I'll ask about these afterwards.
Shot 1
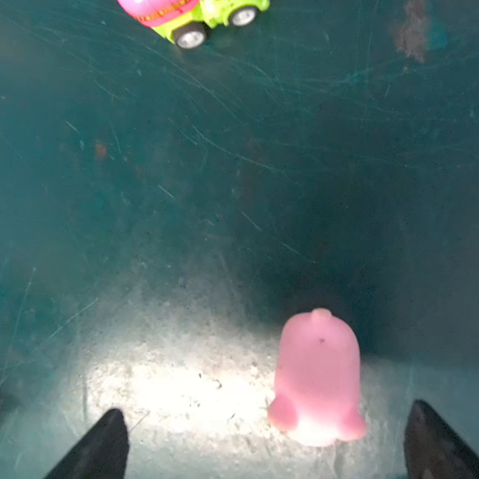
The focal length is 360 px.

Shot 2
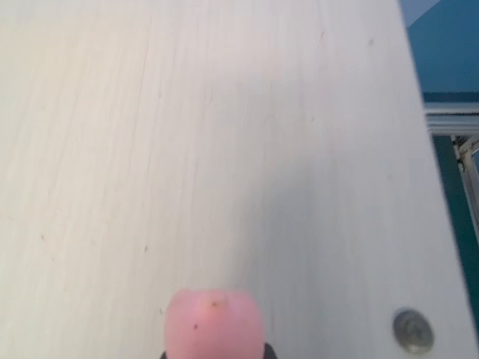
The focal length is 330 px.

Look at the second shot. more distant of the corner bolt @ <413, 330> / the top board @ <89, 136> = top board
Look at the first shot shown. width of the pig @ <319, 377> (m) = 0.030
